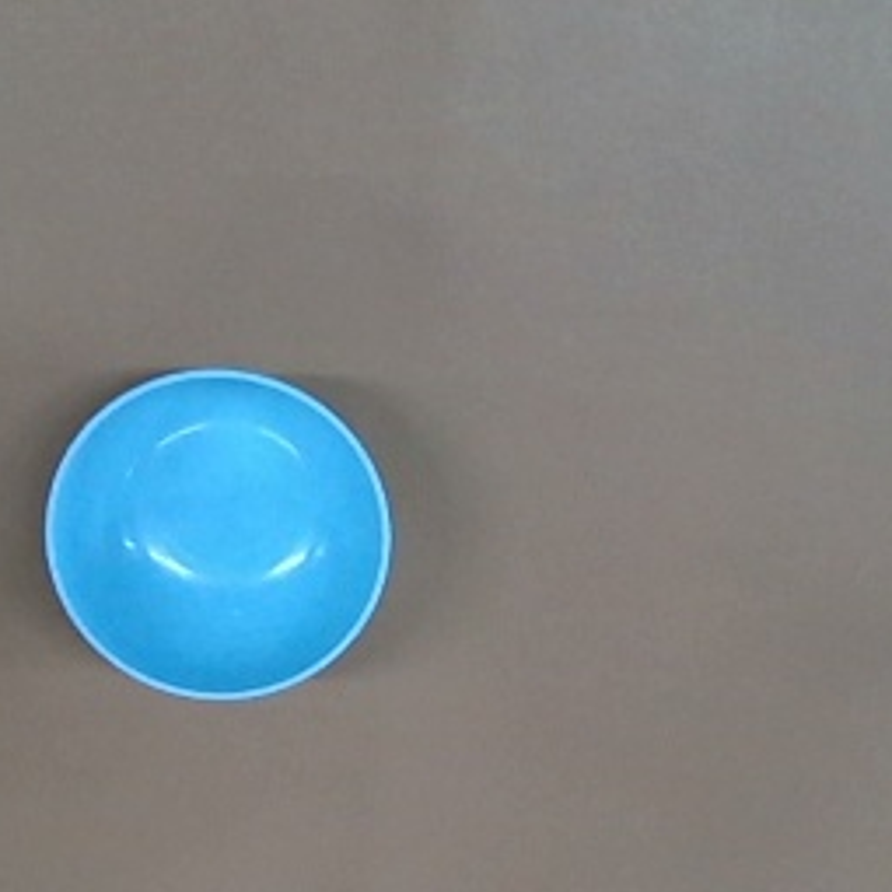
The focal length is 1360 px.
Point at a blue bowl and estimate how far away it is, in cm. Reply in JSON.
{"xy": [215, 508], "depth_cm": 56.6}
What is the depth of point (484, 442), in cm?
57.8
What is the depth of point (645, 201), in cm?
55.2
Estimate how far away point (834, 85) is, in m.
0.54
